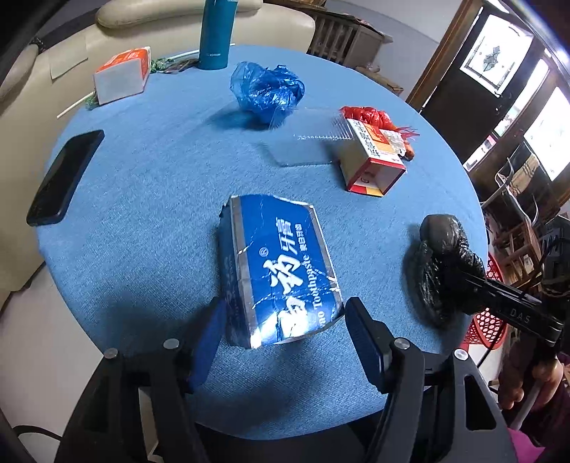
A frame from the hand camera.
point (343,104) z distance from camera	338 millimeters.
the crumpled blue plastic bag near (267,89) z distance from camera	206 millimeters.
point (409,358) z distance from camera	63 millimeters.
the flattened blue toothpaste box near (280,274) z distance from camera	114 millimeters.
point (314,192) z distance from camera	206 millimeters.
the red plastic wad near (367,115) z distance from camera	258 millimeters.
